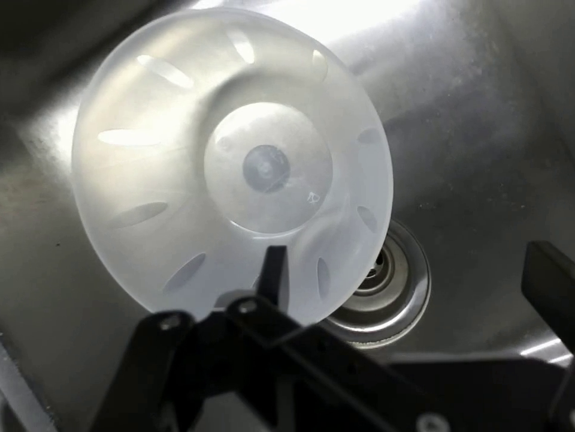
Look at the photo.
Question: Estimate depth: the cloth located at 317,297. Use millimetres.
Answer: The camera can't see the cloth from here.

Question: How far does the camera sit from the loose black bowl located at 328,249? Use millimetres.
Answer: No loose black bowl in view, so I can't say.

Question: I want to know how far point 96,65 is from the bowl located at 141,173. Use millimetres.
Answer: I'd say 103 mm.

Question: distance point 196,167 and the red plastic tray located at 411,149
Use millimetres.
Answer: The camera can't see the red plastic tray from here.

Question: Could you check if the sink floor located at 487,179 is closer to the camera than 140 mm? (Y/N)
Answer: N

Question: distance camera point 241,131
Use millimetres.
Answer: I'd estimate 307 mm.

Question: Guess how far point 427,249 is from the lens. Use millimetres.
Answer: I'd estimate 320 mm.

